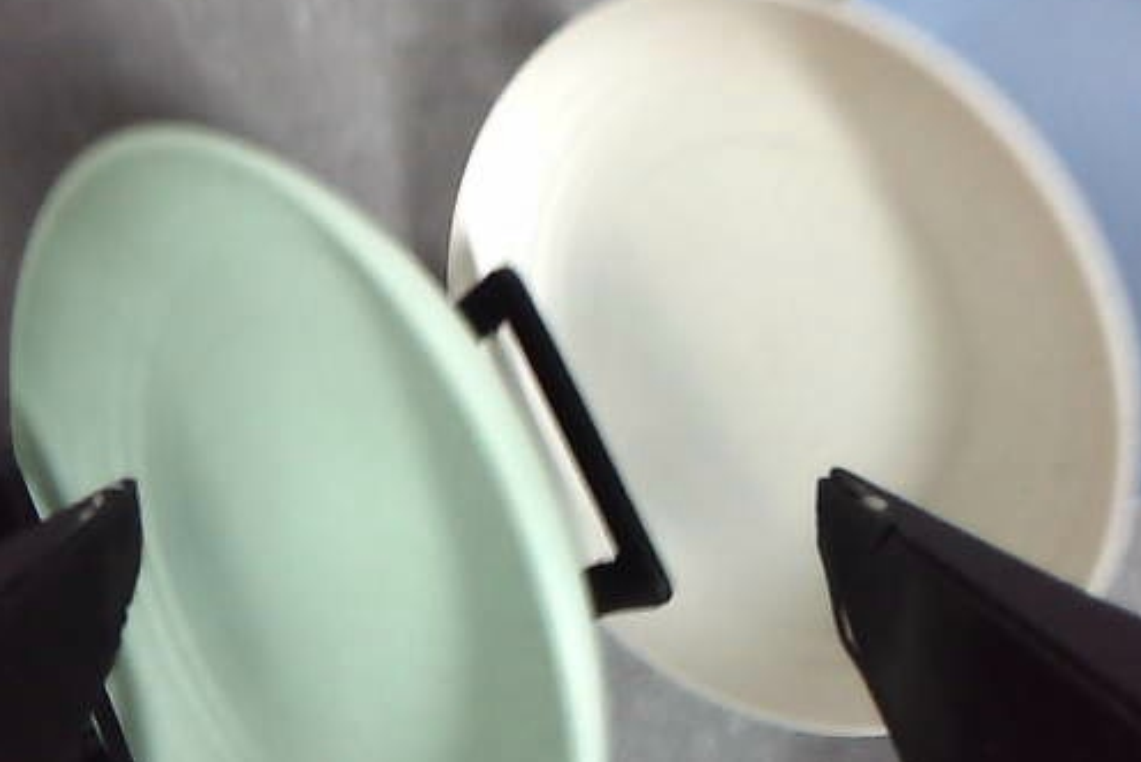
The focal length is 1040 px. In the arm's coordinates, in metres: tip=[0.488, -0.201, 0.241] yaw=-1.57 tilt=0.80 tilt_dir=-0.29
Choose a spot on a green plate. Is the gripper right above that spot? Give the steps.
Green plate: at (307, 507)
Where the gripper would land: (341, 610)
Offset right in the image ~ -0.010 m
Offset up in the image ~ 0.022 m
Image right, in the arm's axes = (cos(yaw), sin(yaw)) = (cos(-1.57), sin(-1.57)) = (0.001, -1.000)
Image up, in the arm's axes = (-sin(yaw), cos(yaw)) = (1.000, 0.001)
Move = offset right * image right + offset up * image up = -0.010 * (0.001, -1.000) + 0.022 * (1.000, 0.001) = (0.022, 0.010) m
New position = tip + move = (0.488, -0.201) + (0.022, 0.010) = (0.510, -0.191) m
Length of the move = sqrt(0.022**2 + 0.010**2) = 0.024 m
Lined up (within 0.02 m)? 0.024 >= 0.02, so no
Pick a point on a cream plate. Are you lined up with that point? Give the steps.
Cream plate: at (810, 369)
Where the gripper would land: (341, 610)
Offset right in the image ~ 0.120 m
Offset up in the image ~ 0.063 m
Image right, in the arm's axes = (cos(yaw), sin(yaw)) = (cos(-1.57), sin(-1.57)) = (0.001, -1.000)
Image up, in the arm's axes = (-sin(yaw), cos(yaw)) = (1.000, 0.001)
Move = offset right * image right + offset up * image up = 0.120 * (0.001, -1.000) + 0.063 * (1.000, 0.001) = (0.063, -0.120) m
New position = tip + move = (0.488, -0.201) + (0.063, -0.120) = (0.551, -0.321) m
Length of the move = sqrt(0.063**2 + (-0.120)**2) = 0.136 m
Lined up (within 0.02 m)? 0.136 >= 0.02, so no
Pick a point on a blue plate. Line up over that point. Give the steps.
Blue plate: at (1086, 90)
Where the gripper would land: (341, 610)
Offset right in the image ~ 0.234 m
Offset up in the image ~ 0.168 m
Image right, in the arm's axes = (cos(yaw), sin(yaw)) = (cos(-1.57), sin(-1.57)) = (0.001, -1.000)
Image up, in the arm's axes = (-sin(yaw), cos(yaw)) = (1.000, 0.001)
Move = offset right * image right + offset up * image up = 0.234 * (0.001, -1.000) + 0.168 * (1.000, 0.001) = (0.168, -0.234) m
New position = tip + move = (0.488, -0.201) + (0.168, -0.234) = (0.656, -0.435) m
Length of the move = sqrt(0.168**2 + (-0.234)**2) = 0.288 m
Lined up before moving (within 0.02 m)? 0.288 >= 0.02, so no
